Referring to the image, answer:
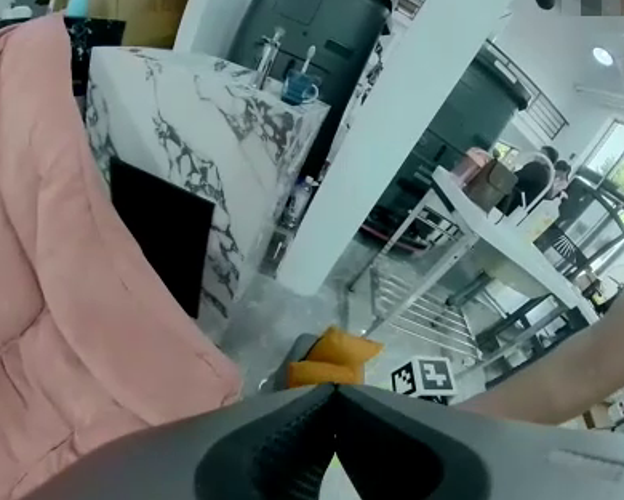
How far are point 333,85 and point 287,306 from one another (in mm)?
991

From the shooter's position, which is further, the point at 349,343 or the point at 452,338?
the point at 452,338

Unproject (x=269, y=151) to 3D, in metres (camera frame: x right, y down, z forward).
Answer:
(-0.071, -0.163, 0.387)

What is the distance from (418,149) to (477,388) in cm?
143.9

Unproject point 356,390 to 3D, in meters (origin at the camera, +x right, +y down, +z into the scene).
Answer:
(0.018, 0.060, 0.092)

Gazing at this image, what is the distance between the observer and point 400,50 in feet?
1.887

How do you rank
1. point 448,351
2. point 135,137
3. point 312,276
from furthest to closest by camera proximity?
point 448,351
point 312,276
point 135,137

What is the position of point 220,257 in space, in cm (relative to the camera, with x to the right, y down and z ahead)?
(-21.0, 1.5, 53.8)

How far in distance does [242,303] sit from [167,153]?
0.732m

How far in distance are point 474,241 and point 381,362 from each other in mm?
754

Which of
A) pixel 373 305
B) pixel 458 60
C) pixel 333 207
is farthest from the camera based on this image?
pixel 373 305

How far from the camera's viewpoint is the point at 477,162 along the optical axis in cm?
78.6

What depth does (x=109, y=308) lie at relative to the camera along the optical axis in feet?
0.780

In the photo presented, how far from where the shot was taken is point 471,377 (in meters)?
1.206

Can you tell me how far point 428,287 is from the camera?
29.23 inches

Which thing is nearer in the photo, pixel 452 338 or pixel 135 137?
pixel 135 137

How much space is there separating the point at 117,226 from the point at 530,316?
2029 mm

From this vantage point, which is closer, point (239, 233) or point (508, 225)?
point (239, 233)

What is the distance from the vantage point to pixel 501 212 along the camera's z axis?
0.921 meters

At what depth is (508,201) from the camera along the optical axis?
88.2 centimetres

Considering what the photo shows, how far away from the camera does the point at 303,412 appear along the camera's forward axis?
0.077 meters

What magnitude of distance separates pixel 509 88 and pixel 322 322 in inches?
53.97

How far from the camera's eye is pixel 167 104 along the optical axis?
0.361m
